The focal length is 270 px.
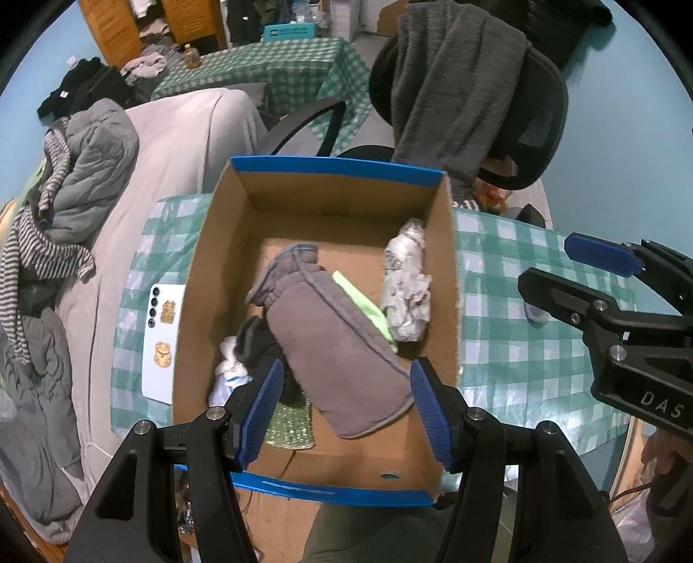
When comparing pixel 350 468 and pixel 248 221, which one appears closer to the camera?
pixel 350 468

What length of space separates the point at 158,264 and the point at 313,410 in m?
0.297

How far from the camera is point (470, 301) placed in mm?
316

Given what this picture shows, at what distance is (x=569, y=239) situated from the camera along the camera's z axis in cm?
12.6

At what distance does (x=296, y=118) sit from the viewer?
0.480 metres

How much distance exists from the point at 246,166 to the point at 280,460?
30.9cm

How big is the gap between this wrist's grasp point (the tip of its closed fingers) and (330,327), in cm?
12.4

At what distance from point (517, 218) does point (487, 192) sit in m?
0.396

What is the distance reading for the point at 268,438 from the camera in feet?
0.861

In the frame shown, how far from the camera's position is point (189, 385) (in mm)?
203

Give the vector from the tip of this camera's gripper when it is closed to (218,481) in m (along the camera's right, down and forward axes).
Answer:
(-0.032, 0.014, -0.081)

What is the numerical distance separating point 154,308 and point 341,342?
0.265m

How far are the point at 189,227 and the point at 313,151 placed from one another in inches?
43.45

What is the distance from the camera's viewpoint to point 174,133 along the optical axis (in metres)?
0.704

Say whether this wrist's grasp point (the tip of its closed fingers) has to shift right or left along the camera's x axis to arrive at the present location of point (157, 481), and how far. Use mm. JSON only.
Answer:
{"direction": "left", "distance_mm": 56}

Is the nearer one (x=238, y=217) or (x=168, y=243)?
(x=238, y=217)

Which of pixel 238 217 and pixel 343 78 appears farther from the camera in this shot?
pixel 343 78

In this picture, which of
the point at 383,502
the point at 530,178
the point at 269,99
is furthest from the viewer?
the point at 269,99

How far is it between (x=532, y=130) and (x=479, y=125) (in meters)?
0.123

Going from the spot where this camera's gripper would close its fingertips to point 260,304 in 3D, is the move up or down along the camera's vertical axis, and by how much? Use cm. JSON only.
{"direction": "up", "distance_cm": 2.2}

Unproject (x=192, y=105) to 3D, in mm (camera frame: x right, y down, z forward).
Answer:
(-619, -758, 749)

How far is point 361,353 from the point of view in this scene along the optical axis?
25.8 centimetres

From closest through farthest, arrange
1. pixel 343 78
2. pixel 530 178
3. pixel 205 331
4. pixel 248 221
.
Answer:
pixel 205 331 → pixel 248 221 → pixel 530 178 → pixel 343 78

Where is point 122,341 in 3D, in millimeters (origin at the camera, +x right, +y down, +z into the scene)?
(-324, 72, 281)

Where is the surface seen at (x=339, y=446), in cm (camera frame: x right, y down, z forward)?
(-0.7, 17.7, 26.8)

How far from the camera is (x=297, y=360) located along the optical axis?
24.8 centimetres

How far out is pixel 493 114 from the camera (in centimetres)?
40.8
